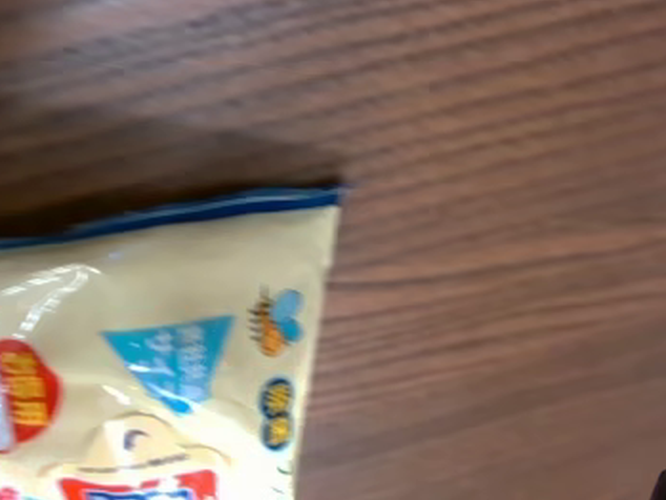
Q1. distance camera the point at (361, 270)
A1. About 19.9 centimeters

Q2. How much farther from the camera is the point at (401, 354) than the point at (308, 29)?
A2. About 6.1 centimeters

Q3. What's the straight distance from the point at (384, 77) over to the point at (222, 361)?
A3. About 8.9 centimeters

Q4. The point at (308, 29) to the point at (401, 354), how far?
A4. About 11.5 centimeters

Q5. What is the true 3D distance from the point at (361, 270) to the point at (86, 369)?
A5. About 9.0 centimeters

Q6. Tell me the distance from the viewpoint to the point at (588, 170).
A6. About 22.0 centimeters

